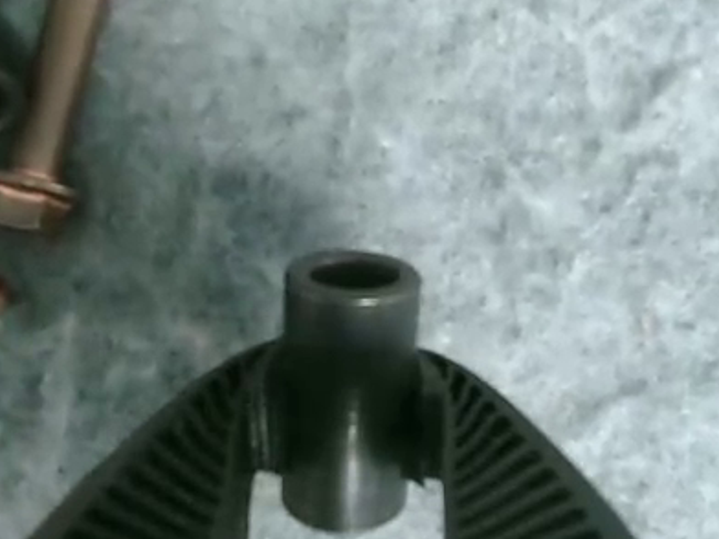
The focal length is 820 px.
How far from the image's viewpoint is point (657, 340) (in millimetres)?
147

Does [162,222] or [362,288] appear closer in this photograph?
[362,288]

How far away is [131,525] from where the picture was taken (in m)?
0.087

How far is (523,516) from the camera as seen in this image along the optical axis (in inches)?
3.61

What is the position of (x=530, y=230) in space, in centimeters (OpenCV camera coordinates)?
(3.1, -0.7, 15.0)

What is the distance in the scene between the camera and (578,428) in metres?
0.147

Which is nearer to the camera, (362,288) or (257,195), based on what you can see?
(362,288)

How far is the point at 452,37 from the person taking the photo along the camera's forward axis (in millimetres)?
153

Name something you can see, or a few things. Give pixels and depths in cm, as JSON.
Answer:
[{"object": "black sleeve", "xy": [354, 316], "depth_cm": 10.2}]

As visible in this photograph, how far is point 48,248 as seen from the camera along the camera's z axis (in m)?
0.158

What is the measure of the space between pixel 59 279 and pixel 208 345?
3.1 cm

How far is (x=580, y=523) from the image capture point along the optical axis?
90 millimetres

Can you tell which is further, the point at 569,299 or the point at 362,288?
the point at 569,299

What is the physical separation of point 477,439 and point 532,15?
0.086 meters

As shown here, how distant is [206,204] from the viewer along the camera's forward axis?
15.5 centimetres

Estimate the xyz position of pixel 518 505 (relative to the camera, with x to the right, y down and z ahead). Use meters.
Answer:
(0.017, 0.026, 0.092)
